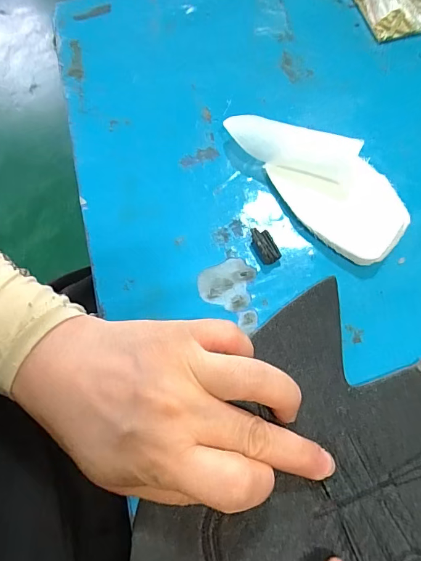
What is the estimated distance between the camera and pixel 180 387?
18.4 centimetres

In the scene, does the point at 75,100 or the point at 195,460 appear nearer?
the point at 195,460

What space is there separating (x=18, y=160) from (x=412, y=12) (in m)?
1.439

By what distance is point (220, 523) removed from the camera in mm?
200

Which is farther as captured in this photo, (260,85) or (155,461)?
(260,85)

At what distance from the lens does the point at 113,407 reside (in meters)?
0.184

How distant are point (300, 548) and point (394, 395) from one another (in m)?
0.088

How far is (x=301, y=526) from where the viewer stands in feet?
0.637

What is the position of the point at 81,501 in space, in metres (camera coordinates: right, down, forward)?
(-0.101, 0.173, 0.321)

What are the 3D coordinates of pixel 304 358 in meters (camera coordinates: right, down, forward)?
(0.053, 0.043, 0.221)

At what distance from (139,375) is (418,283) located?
0.562ft

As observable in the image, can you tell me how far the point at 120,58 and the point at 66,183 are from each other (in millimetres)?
1062

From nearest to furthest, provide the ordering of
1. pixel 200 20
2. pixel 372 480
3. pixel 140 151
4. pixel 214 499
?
pixel 214 499, pixel 372 480, pixel 140 151, pixel 200 20

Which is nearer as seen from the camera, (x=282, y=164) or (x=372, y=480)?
(x=372, y=480)

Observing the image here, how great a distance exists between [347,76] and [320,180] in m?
0.105

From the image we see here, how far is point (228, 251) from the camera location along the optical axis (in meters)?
0.257

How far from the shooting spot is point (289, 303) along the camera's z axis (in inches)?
9.32

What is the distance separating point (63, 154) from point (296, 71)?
118.0cm

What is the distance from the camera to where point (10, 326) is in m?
0.205

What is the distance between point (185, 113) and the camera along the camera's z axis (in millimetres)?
303

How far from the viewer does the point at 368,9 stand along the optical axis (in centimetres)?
31.7

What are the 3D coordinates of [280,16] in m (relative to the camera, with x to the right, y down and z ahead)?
(0.061, -0.230, 0.335)

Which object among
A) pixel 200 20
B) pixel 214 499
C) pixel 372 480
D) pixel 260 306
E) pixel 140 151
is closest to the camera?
pixel 214 499
